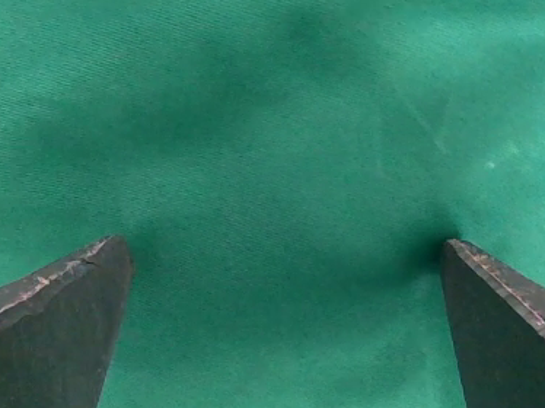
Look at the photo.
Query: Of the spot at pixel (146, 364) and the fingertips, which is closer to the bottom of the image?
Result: The spot at pixel (146, 364).
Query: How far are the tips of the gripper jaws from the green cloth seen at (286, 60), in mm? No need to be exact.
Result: 49 mm.
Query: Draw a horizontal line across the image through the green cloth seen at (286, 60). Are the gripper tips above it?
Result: No.
